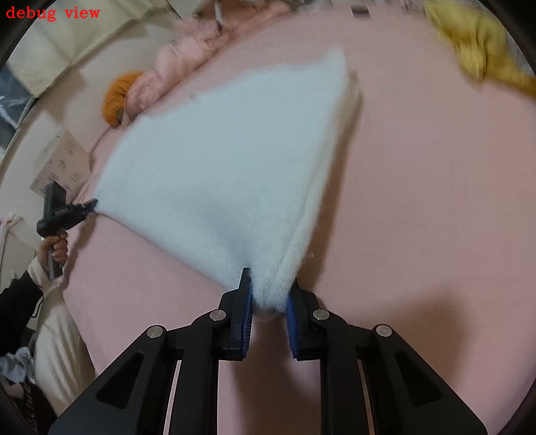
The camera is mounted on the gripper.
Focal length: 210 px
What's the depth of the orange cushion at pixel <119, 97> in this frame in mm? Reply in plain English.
Close to 675mm.
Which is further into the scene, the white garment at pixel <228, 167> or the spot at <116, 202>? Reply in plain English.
The spot at <116, 202> is further away.
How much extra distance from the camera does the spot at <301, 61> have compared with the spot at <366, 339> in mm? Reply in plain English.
The spot at <301, 61> sits 181mm further back.
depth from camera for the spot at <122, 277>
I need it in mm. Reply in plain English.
About 181mm.
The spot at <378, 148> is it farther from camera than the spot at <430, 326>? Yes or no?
yes
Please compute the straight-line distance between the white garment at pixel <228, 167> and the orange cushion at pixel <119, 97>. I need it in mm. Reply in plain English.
Roughly 1033mm in a straight line.
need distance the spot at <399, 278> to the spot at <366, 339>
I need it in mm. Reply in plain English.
Just about 37mm.
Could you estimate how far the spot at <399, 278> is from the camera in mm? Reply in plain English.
The spot at <399, 278> sits about 82mm away.
